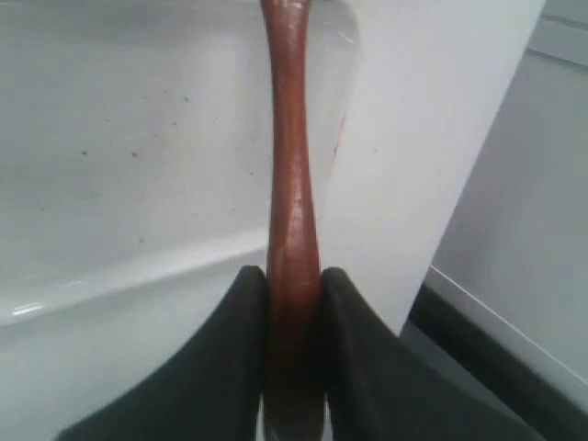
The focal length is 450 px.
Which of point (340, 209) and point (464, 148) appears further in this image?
point (464, 148)

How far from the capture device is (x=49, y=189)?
242mm

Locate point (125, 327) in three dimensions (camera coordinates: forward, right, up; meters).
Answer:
(0.316, -0.116, -0.089)

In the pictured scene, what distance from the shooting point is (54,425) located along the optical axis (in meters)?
0.32

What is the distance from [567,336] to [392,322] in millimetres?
503

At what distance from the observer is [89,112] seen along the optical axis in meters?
0.24

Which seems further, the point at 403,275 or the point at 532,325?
the point at 532,325

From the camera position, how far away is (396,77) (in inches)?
14.61

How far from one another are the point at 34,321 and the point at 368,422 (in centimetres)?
26.4

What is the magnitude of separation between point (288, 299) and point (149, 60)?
18.6 centimetres

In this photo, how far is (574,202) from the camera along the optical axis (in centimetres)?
81.1

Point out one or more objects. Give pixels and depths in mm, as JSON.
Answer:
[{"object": "dark reddish-brown wooden spoon", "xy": [289, 137], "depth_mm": 107}, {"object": "white bench", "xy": [432, 137], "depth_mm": 445}, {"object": "shallow white plastic tray", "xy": [139, 137], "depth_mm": 259}]

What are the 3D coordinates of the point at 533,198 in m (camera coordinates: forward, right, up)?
(0.868, 0.457, 0.000)

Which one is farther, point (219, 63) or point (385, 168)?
point (385, 168)

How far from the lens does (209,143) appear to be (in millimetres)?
289

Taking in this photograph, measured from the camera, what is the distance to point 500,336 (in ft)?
3.21

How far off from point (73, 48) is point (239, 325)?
0.18 m

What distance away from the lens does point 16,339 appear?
0.27m
